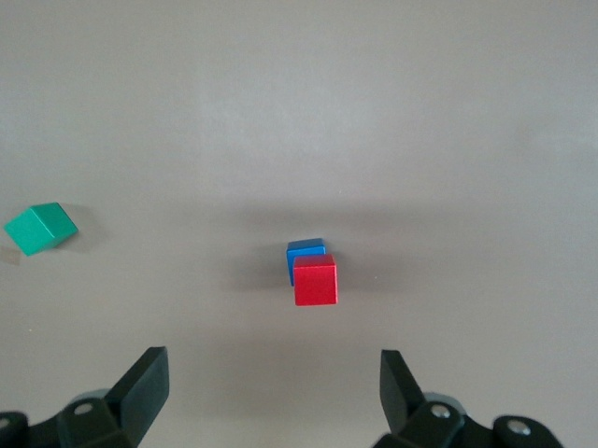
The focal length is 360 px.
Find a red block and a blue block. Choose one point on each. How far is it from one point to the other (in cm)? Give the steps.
Red block: at (314, 271), depth ≈ 41.2 cm
Blue block: at (314, 246), depth ≈ 46.6 cm
Difference in the image plane ≈ 2.5 cm
Depth difference = 46.6 − 41.2 = 5.4 cm
Distance = √(difference in the image plane² + depth difference²) = √(2.5² + 5.4²) = 6.0 cm
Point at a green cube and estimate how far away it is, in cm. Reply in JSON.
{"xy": [42, 226], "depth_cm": 45.8}
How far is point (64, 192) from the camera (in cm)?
49.9
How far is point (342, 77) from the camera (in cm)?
46.9
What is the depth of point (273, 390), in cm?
55.0
